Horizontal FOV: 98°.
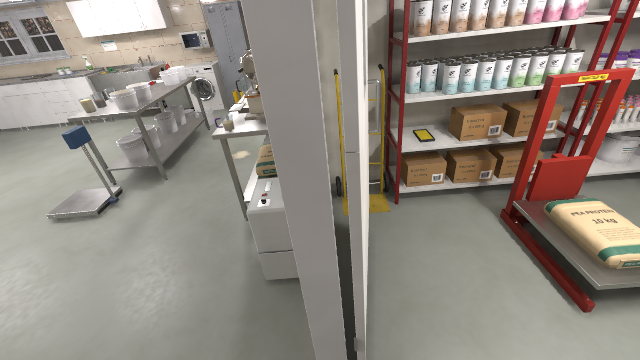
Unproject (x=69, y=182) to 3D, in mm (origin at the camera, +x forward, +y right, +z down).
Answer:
(3583, -3197, 32)

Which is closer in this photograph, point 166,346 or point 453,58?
point 166,346

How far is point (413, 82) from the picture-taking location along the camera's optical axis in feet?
6.841

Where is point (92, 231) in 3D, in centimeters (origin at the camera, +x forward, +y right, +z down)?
(265.3, -215.0, 48.7)

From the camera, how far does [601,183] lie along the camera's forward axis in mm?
2495

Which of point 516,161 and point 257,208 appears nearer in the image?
point 257,208

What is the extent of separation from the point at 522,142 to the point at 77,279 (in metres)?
3.997

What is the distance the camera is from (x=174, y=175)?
345.4 centimetres

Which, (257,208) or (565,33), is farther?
(565,33)

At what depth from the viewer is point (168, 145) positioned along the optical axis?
3723mm

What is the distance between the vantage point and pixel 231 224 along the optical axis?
99.67 inches

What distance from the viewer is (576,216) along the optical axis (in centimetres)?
169.6

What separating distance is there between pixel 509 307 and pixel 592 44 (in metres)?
2.232

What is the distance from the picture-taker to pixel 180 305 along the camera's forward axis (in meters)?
1.864

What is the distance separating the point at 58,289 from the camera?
2.088m

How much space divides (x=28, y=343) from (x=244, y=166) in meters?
2.268

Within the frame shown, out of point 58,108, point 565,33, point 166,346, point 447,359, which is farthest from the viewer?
point 58,108

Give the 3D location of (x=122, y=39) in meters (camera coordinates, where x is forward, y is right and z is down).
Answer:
(5.497, -3.867, -2.751)

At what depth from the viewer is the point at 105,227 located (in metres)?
2.686

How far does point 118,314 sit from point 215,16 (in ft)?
15.966

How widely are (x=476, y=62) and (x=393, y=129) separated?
2.771 ft

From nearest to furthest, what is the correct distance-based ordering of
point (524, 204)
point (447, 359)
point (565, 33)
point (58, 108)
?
point (447, 359) → point (524, 204) → point (565, 33) → point (58, 108)

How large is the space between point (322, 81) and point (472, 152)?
1.447 meters
